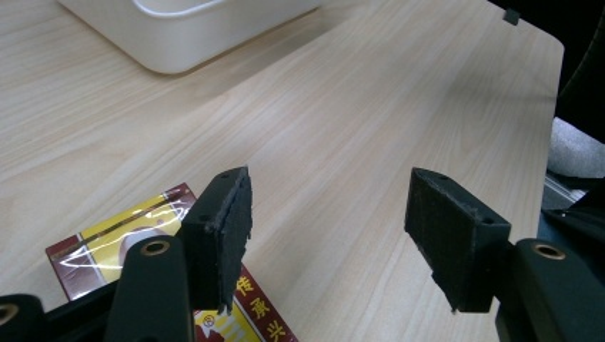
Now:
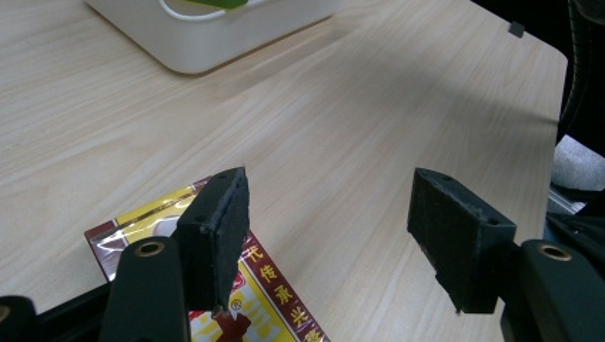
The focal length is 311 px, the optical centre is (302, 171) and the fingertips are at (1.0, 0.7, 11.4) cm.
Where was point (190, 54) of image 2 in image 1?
[169, 53]
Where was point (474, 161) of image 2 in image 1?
[466, 157]
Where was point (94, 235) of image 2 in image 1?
[57, 252]
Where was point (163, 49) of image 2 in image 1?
[140, 48]
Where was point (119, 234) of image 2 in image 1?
[83, 249]
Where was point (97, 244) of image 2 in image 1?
[60, 261]
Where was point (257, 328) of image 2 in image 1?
out of view
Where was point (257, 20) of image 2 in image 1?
[239, 15]
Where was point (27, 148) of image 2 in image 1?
out of view
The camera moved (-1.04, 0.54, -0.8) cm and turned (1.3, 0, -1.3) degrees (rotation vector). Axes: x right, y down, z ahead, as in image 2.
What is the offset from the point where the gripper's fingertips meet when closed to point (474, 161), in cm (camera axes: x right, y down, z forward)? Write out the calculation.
Match in image 1: (466, 157)
Lens distortion: small
Without the rotation = (466, 157) rotated by (-1.3, 0, 1.3) degrees = (466, 168)
Parallax in x = 466 - 474 = -8 px, too small to triangulate
Estimated depth ≈ 25.7 cm
Right of the camera = (x - centre x) · depth / focal length = (474 - 302) · 25.7 / 311 = 14.2 cm
Down from the camera = (y - centre y) · depth / focal length = (161 - 171) · 25.7 / 311 = -0.8 cm
Offset = (right, down, depth) - fingertips = (14.2, -0.8, 25.7) - (1.0, 0.7, 11.4) = (13.2, -1.5, 14.3) cm
Would closing now pinch that exact spot? no
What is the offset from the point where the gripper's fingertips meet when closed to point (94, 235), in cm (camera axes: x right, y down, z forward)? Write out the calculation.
Match in image 1: (57, 252)
Lens distortion: small
Without the rotation = (57, 252) rotated by (-1.3, 0, 1.3) degrees = (54, 254)
Parallax in x = 54 - 94 = -40 px
Pixels from centre = 54 - 302 = -248 px
Depth = (focal length · move right - pixels from centre · move ahead) / parallax = (311 · (-1.04) - (-248) · (-0.8)) / (-40) = (-323.44 - 198.4) / (-40) = -521.84 / (-40) = 13.0 cm
Right of the camera = (x - centre x) · depth / focal length = (94 - 302) · 13.0 / 311 = -8.7 cm
Down from the camera = (y - centre y) · depth / focal length = (235 - 171) · 13.0 / 311 = 2.7 cm
Offset = (right, down, depth) - fingertips = (-8.7, 2.7, 13.0) - (1.0, 0.7, 11.4) = (-9.7, 2.0, 1.6) cm
Would closing now pinch that exact spot? no
